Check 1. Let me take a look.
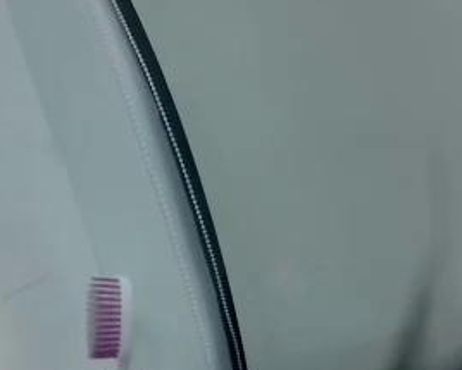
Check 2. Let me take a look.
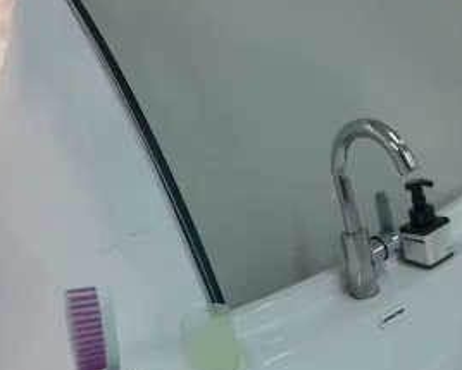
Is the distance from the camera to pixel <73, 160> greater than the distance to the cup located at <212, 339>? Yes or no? Yes.
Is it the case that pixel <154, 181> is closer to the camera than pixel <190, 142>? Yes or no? Yes.
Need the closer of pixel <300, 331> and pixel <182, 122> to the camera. Pixel <300, 331>.
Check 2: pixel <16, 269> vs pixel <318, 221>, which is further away Pixel <318, 221>.
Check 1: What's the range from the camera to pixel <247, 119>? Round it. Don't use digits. Twenty-five centimetres.
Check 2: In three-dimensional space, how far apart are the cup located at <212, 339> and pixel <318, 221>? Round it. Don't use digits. Forty-one centimetres.
